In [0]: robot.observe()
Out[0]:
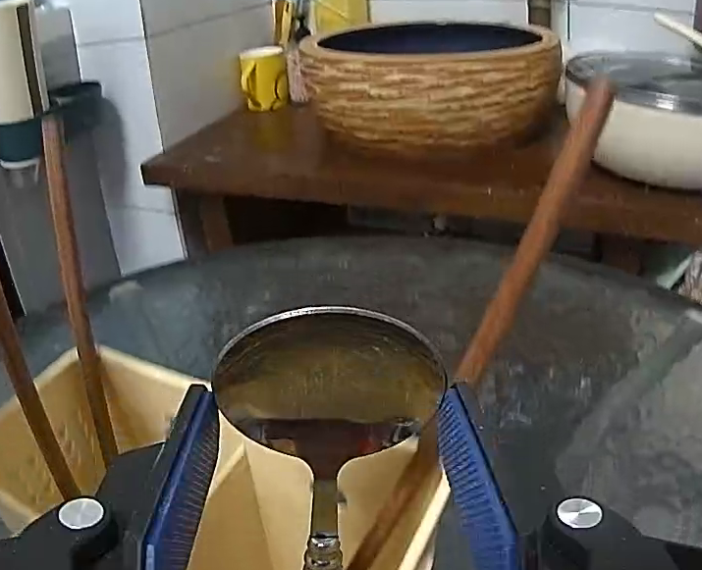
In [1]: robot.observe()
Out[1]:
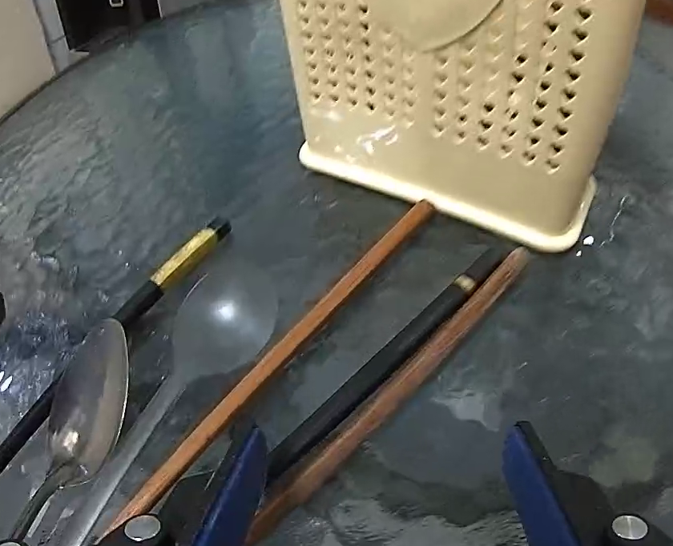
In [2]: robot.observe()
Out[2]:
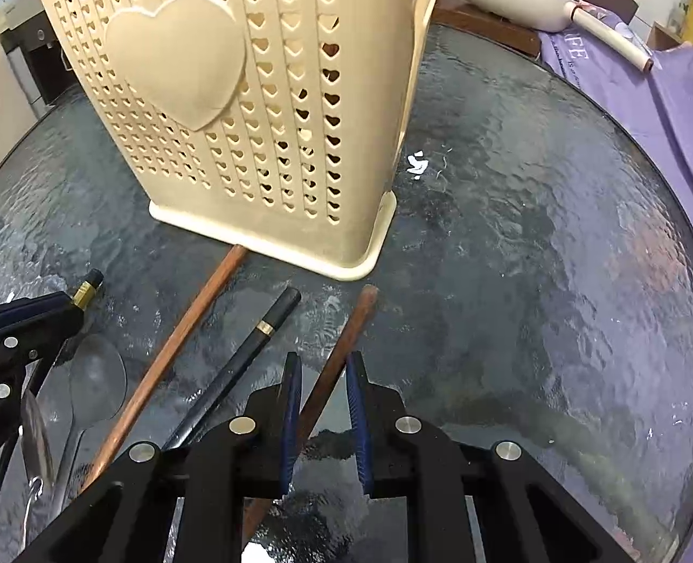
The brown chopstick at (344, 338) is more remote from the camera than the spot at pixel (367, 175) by thirty-five millimetres.
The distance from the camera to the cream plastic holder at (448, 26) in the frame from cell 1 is one hundred forty-three millimetres.
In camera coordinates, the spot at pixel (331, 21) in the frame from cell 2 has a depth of fifty-five millimetres.
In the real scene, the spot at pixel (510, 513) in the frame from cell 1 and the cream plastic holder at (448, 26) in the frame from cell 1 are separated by one hundred fifty millimetres, point to point.
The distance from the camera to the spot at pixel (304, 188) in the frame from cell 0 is seven hundred eighty-five millimetres.
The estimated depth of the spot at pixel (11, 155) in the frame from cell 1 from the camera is two hundred ninety-four millimetres.
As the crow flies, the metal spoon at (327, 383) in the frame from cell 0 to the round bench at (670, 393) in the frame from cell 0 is three hundred fifty-one millimetres.
